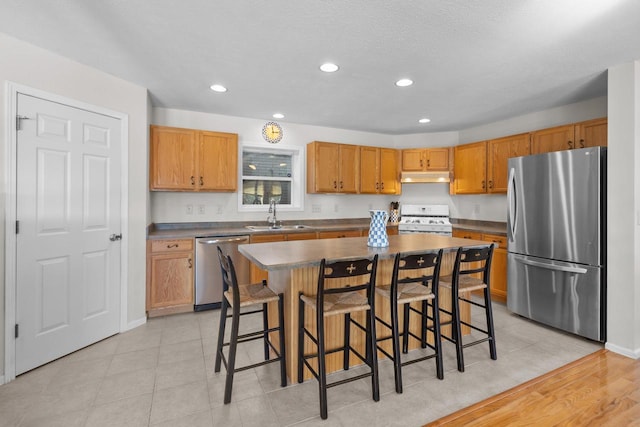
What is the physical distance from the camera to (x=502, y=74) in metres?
2.97

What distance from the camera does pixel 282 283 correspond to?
2.35 metres

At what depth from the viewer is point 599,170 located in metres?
2.83

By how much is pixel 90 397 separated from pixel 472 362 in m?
2.76

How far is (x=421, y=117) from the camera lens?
448cm

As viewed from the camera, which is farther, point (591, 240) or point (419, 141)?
point (419, 141)

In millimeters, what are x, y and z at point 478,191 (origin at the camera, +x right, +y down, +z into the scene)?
(2360, -328, 4734)

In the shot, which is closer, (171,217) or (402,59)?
(402,59)

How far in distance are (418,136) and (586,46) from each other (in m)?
3.14

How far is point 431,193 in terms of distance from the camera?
5.52 metres

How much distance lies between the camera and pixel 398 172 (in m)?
5.42

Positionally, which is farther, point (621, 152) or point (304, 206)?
point (304, 206)

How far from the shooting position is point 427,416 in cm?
190

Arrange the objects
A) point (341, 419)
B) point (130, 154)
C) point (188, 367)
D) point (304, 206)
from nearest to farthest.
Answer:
1. point (341, 419)
2. point (188, 367)
3. point (130, 154)
4. point (304, 206)

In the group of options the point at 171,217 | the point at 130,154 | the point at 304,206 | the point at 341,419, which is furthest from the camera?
the point at 304,206

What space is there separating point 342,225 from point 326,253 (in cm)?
277

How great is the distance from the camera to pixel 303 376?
2.27 meters

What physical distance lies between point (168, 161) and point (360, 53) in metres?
2.61

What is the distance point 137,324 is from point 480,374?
323 centimetres

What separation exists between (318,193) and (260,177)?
93 centimetres

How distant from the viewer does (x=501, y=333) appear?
3111 millimetres

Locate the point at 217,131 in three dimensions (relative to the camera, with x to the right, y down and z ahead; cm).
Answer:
(-139, -112, 432)

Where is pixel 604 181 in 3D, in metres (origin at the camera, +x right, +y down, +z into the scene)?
(2.54, -0.29, 2.84)
